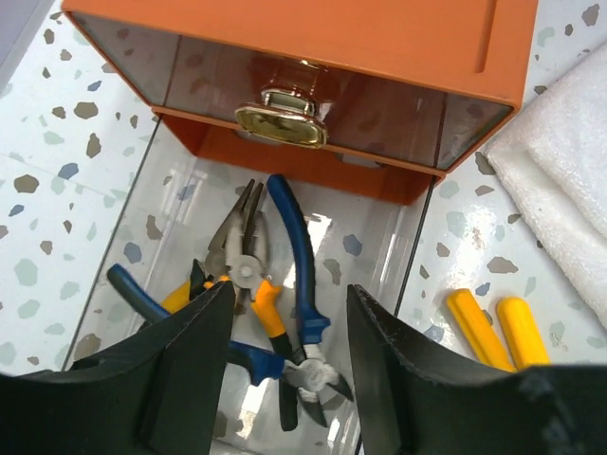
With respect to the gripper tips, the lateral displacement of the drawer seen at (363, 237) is five centimetres right.
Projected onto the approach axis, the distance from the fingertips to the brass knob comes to five centimetres.
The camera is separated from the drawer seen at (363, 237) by twenty-six centimetres.
